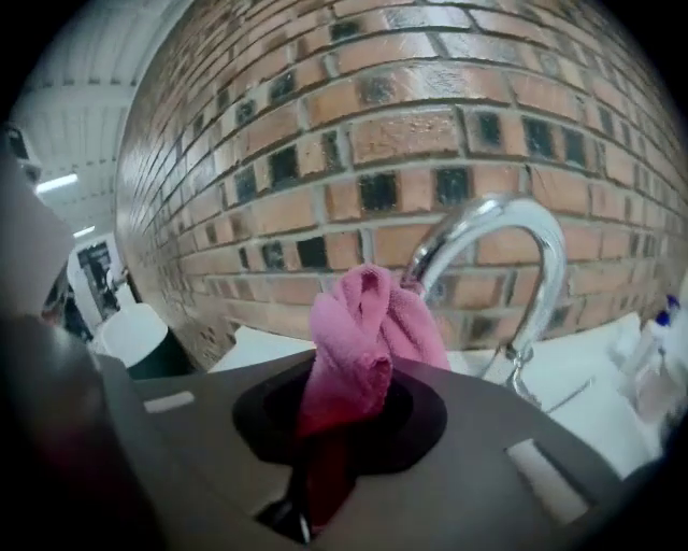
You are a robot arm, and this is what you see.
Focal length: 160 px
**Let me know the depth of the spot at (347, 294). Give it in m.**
0.105 m

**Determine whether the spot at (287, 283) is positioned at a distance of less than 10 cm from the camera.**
No

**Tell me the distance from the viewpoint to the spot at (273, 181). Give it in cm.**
19.1 cm

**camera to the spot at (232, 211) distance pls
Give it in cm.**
23.2 cm

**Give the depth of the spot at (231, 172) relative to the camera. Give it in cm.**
20.5 cm

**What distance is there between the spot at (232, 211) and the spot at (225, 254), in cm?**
9.4 cm

